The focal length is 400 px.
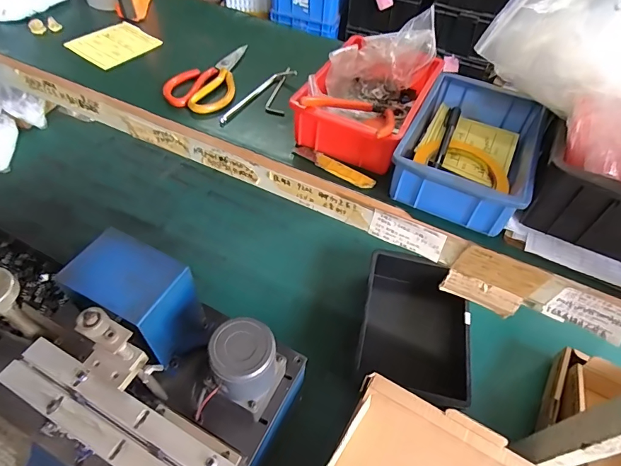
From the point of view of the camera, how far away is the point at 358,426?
59.8cm

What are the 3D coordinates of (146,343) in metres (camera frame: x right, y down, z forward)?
(-0.197, 0.132, 0.480)

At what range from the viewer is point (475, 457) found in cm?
57.3

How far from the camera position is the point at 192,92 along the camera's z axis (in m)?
0.537

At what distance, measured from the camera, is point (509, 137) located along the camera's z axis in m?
0.488

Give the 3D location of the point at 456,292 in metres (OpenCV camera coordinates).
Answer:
(0.175, 0.071, 0.478)

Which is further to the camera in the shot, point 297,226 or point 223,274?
point 297,226

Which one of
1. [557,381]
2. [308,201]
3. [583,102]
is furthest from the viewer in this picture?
[557,381]

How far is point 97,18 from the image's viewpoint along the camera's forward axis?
76.0cm

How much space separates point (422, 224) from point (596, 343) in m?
0.576

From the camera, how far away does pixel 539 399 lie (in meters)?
0.779

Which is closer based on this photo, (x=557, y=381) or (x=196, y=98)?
(x=196, y=98)

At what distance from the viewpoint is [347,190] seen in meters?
0.454

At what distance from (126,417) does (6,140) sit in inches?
41.45

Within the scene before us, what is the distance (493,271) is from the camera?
424 mm

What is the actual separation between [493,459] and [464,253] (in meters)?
0.352

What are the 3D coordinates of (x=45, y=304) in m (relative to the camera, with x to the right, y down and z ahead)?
(-0.532, 0.143, 0.801)

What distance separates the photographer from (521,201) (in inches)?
14.49

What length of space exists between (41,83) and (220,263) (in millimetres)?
462

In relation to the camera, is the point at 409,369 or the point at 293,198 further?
the point at 409,369

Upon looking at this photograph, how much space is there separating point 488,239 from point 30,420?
0.594m

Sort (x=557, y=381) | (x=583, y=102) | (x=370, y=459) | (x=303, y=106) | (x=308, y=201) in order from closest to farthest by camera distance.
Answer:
(x=583, y=102)
(x=303, y=106)
(x=308, y=201)
(x=370, y=459)
(x=557, y=381)

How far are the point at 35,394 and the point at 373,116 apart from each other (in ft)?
1.588
